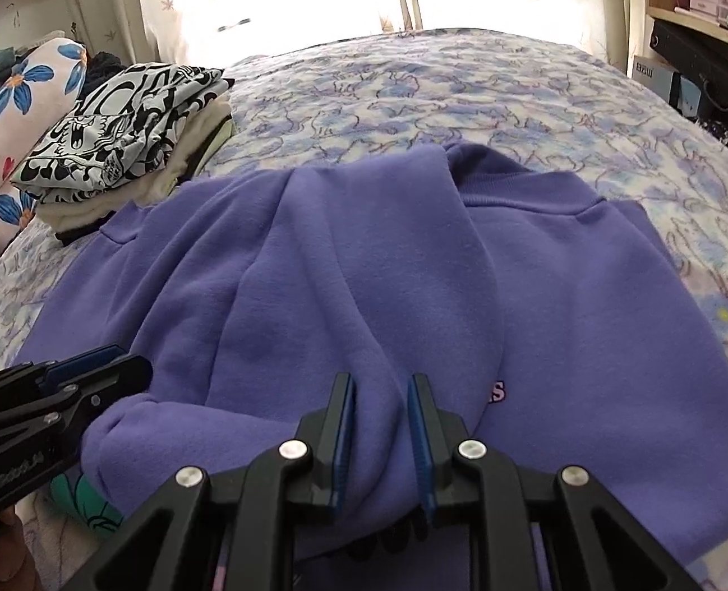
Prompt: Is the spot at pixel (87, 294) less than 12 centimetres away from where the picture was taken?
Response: no

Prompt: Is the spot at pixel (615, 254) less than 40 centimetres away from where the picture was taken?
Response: yes

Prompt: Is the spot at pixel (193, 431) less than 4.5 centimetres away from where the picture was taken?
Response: no

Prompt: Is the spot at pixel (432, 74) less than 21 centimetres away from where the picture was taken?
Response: no

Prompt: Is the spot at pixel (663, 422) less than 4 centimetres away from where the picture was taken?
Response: no

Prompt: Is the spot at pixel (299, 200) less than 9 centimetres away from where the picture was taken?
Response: no

